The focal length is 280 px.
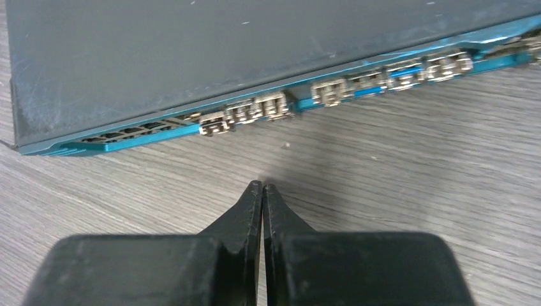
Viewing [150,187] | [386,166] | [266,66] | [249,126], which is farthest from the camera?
[150,187]

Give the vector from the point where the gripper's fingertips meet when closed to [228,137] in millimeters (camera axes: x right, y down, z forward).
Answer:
(-19, -29, 11)

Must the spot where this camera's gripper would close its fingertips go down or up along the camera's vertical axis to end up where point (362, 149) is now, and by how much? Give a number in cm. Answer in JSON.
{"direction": "up", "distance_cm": 2.1}

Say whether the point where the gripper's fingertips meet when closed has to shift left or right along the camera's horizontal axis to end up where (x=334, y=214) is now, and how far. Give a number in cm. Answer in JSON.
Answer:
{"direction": "right", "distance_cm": 3.7}

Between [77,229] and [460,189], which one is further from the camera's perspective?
[77,229]

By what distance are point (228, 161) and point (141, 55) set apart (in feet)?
0.23

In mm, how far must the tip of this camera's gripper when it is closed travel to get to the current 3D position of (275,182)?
9

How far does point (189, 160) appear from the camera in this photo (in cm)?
16.9

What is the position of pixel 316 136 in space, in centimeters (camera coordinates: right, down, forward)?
(2.6, -1.1, 14.5)

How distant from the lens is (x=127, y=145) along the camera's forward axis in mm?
177

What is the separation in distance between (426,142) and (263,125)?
0.08 m

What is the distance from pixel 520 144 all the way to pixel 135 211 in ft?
0.69

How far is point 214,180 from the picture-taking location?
0.534 feet

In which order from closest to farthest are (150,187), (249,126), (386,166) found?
(386,166) < (249,126) < (150,187)

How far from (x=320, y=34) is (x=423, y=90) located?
0.06 metres

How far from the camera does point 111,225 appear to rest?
0.19m

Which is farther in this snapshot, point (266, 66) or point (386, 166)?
point (386, 166)

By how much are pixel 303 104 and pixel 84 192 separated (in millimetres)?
167

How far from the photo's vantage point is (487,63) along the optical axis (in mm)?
119

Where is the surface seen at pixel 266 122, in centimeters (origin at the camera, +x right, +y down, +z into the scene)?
(0.0, -1.9, 15.4)

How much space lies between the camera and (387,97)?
135 millimetres

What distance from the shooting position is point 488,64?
11.9cm

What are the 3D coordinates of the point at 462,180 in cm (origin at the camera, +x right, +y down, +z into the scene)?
(8.8, 1.1, 12.3)

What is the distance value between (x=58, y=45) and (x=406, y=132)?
7.30 inches

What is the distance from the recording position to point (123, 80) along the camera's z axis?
0.13m

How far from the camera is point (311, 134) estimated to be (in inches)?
5.74

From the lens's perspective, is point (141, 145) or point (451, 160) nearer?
point (451, 160)
